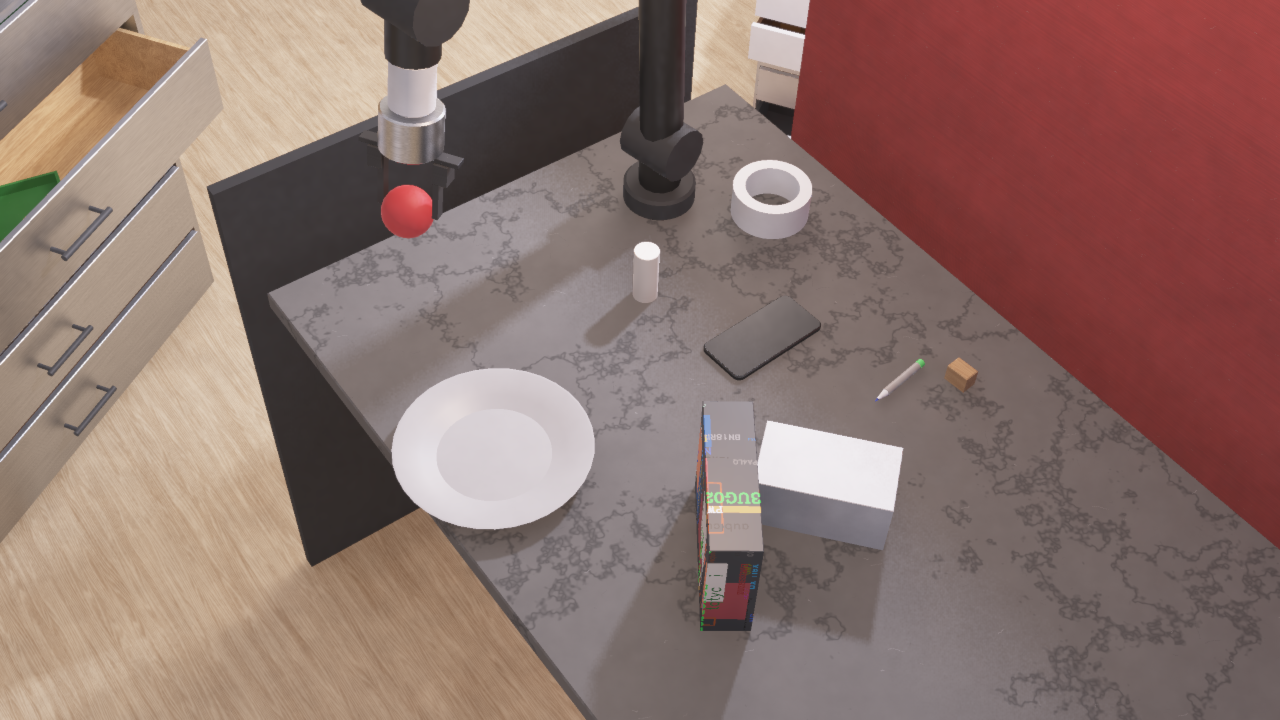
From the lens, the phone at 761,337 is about 1.9m away.
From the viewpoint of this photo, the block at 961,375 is 1.8m away.
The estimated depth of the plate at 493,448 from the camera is 1.8m.
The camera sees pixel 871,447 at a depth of 1.7m.
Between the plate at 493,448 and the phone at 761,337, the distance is 0.4m.
